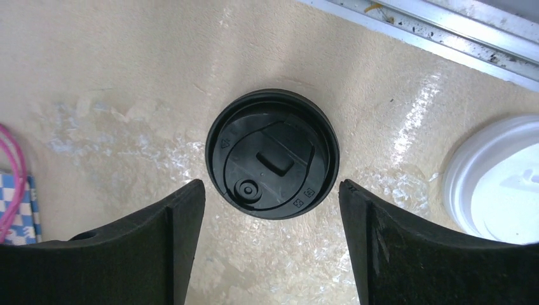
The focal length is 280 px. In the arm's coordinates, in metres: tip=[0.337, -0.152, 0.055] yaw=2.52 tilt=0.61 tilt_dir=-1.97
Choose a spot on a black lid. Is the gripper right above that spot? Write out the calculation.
Black lid: at (272, 162)
Going straight down, the gripper lands at: (278, 168)
Gap right in the image ≈ -0.003 m
Gap up in the image ≈ 0.004 m
Image right, in the arm's axes = (cos(yaw), sin(yaw)) = (cos(2.52), sin(2.52)) = (-0.813, 0.582)
Image up, in the arm's axes = (-sin(yaw), cos(yaw)) = (-0.582, -0.813)
Move = gap right × image right + gap up × image up = -0.003 × (-0.813, 0.582) + 0.004 × (-0.582, -0.813) = (0.000, -0.005) m
Target = tip + move = (0.337, -0.152) + (0.000, -0.005) = (0.337, -0.157) m
Length of the move = √(0.000² + (-0.005)²) = 0.005 m
Lined up (within 0.02 m)? 0.005 < 0.02, so yes
